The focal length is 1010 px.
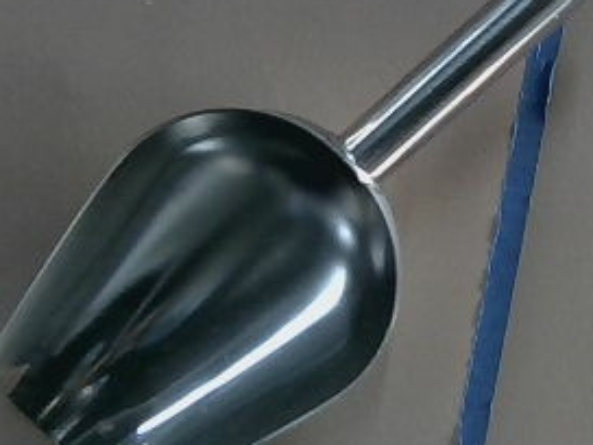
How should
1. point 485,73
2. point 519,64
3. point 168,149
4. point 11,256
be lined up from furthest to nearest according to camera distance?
1. point 11,256
2. point 519,64
3. point 168,149
4. point 485,73

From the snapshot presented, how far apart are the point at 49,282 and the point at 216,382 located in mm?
62

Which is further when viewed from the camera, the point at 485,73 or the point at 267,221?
the point at 267,221

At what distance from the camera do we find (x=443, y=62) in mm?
286

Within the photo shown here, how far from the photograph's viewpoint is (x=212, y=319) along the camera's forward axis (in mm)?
327

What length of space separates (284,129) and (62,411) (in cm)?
12.6

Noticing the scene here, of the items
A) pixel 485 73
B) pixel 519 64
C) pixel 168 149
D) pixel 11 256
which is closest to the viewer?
pixel 485 73

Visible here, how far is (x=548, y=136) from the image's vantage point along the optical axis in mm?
331

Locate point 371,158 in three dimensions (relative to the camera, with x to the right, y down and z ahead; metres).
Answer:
(0.022, -0.019, 0.294)

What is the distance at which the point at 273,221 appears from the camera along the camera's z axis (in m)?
0.318

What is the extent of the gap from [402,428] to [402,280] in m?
0.051

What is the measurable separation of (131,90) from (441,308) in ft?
0.421

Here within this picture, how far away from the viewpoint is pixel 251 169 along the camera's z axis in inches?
12.33

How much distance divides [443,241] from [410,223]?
0.041 ft

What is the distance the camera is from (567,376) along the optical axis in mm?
336

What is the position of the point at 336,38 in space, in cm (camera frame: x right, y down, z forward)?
(1.4, -6.2, 33.8)

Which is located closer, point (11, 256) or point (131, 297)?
point (131, 297)

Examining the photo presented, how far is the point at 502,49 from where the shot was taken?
282 mm

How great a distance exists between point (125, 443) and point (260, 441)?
0.048m

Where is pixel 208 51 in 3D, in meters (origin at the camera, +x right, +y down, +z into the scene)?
(-0.029, -0.058, 0.344)

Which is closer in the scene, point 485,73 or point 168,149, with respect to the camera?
point 485,73

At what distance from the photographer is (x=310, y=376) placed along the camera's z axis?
0.319 metres

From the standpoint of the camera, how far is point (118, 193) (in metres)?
0.317
